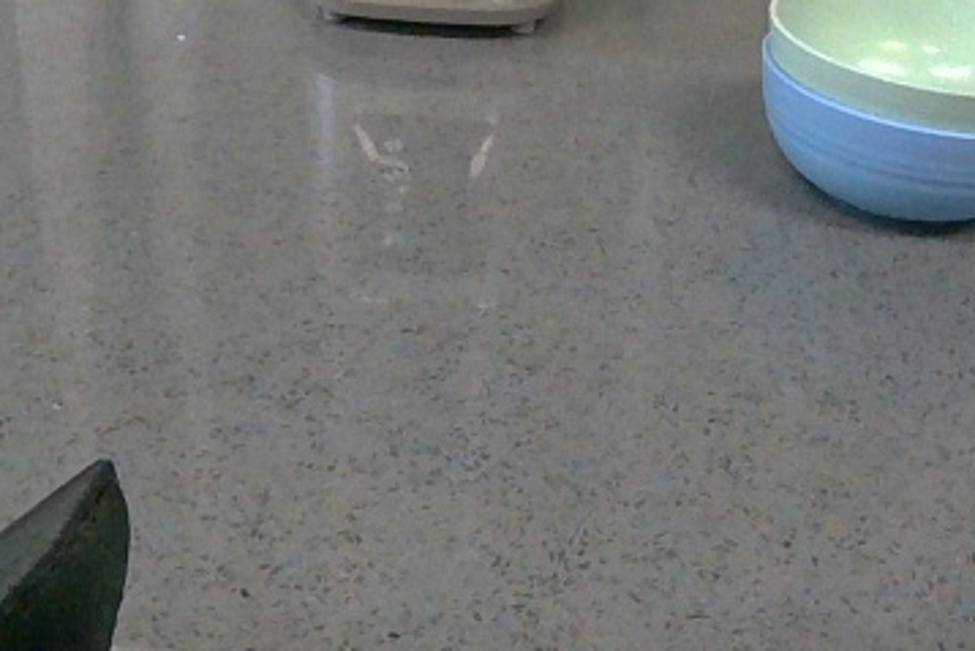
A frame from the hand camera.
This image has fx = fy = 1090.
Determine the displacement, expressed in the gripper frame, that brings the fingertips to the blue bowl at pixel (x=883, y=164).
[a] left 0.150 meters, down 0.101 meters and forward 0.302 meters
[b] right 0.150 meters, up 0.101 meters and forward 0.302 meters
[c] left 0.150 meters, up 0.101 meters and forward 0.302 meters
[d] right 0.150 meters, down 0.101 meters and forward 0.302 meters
d
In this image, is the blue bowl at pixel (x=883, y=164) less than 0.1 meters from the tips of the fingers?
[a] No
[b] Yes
a
